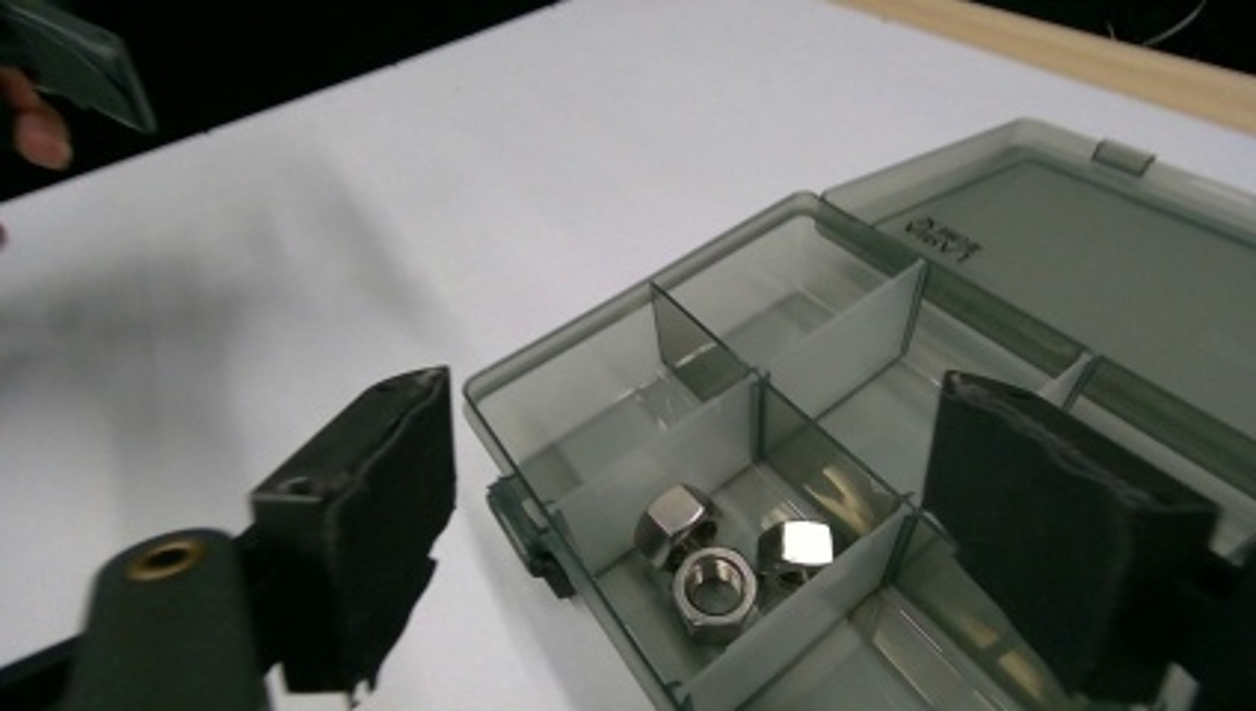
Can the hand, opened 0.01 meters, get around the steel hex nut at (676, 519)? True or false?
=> false
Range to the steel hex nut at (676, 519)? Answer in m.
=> Somewhere near 0.166 meters.
